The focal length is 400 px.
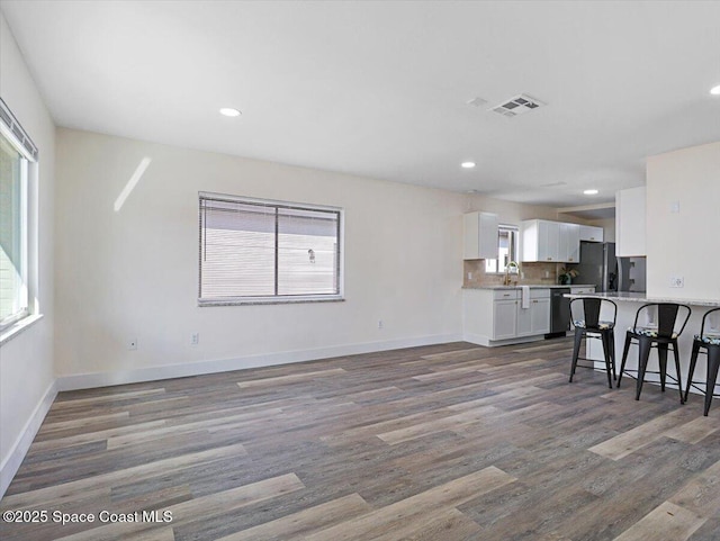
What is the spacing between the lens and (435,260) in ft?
21.0

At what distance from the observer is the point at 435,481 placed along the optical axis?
2.25 meters

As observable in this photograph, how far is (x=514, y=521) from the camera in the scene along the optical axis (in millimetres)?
1893

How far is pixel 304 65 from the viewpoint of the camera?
8.46 ft

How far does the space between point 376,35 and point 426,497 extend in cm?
251

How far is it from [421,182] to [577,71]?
3.42 m

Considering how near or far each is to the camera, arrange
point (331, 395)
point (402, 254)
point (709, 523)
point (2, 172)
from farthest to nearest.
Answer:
point (402, 254)
point (331, 395)
point (2, 172)
point (709, 523)

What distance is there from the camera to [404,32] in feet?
7.19

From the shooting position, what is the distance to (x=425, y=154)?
179 inches

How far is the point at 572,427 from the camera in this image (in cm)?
302

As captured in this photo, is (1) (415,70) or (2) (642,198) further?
(2) (642,198)

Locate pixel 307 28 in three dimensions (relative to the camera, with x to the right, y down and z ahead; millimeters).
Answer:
(-285, -1319, 2182)

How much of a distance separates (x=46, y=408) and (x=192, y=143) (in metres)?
2.75

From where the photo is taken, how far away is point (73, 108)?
331 centimetres

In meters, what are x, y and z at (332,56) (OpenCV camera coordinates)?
(-0.17, -1.32, 2.47)

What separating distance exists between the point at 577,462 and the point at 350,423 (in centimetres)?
155

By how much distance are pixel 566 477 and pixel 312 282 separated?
366cm

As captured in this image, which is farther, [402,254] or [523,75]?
[402,254]

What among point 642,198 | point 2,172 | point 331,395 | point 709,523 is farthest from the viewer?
point 642,198

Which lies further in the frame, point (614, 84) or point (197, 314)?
point (197, 314)

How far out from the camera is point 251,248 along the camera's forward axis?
4820 millimetres

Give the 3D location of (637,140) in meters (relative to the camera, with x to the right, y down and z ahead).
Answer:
(2.71, -1.28, 3.91)

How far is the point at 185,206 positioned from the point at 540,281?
21.7ft
